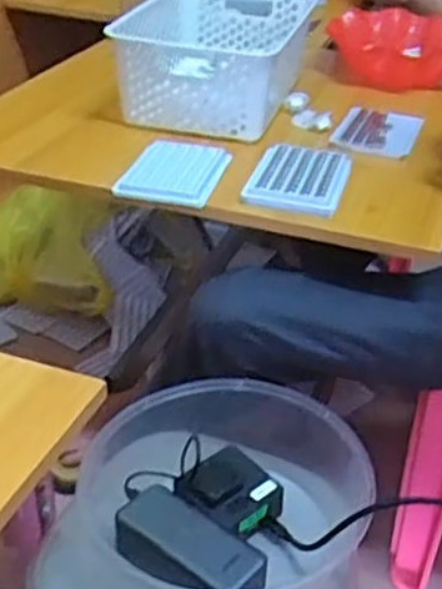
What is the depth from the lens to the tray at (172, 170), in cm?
86.0
